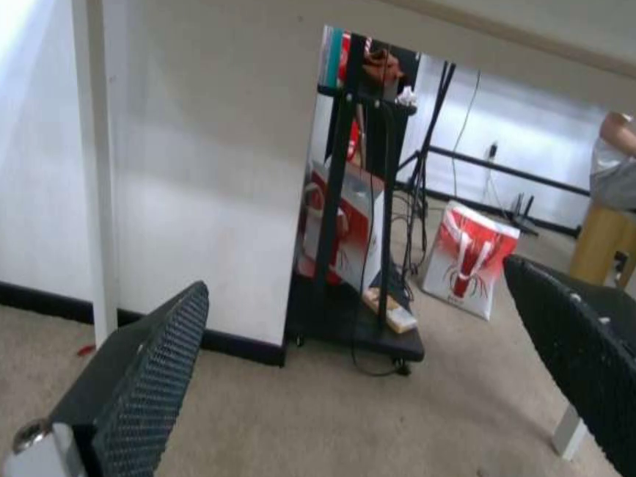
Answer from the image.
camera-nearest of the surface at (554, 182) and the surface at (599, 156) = The surface at (599, 156).
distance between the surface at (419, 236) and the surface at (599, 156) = 0.96 meters.
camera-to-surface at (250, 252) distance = 0.89 meters.
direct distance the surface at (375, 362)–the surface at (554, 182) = 2.50 meters.
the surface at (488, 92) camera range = 2.76 meters.
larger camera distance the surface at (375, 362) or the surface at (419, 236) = The surface at (419, 236).
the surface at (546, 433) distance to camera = 1.01 meters.
